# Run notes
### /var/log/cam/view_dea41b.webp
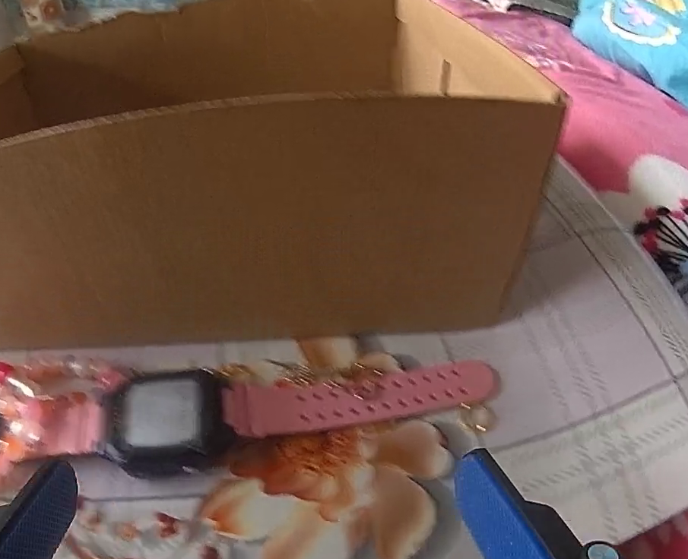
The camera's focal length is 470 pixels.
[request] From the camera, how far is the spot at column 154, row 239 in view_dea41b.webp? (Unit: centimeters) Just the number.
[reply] 15.5
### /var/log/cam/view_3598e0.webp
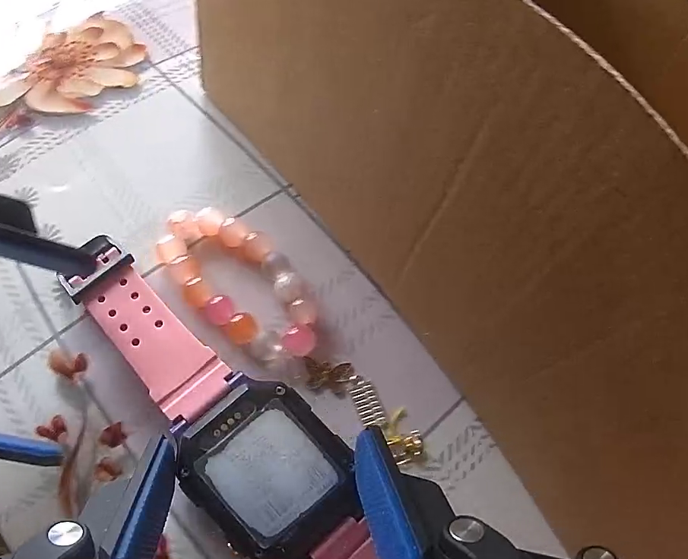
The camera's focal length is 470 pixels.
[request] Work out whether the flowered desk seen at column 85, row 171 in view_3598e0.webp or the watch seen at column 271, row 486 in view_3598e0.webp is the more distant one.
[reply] flowered desk
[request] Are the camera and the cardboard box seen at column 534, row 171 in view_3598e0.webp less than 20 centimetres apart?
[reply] yes
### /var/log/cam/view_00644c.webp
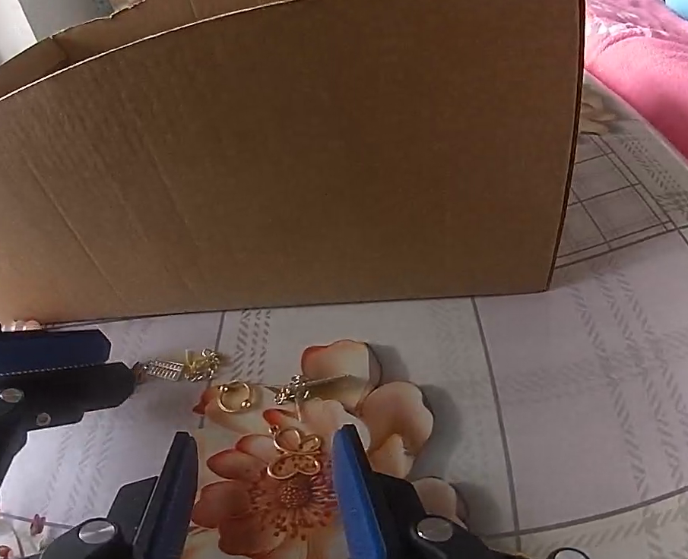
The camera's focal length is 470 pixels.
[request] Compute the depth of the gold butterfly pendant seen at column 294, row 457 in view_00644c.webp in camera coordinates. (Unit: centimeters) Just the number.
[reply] 13.4
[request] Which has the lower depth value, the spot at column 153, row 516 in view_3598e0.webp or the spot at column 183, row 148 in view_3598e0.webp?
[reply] spot at column 153, row 516 in view_3598e0.webp
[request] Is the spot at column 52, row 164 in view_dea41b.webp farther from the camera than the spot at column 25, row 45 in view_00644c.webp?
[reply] no
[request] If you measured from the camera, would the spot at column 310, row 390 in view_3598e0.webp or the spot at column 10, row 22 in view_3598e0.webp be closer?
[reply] spot at column 310, row 390 in view_3598e0.webp
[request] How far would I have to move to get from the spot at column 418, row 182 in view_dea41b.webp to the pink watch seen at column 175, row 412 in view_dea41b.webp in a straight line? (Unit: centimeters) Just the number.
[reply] 11.7
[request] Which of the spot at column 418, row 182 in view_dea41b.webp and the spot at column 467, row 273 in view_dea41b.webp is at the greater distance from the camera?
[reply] spot at column 467, row 273 in view_dea41b.webp
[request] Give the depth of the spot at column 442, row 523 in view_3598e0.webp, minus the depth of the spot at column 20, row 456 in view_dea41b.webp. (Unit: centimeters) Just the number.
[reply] -6.2
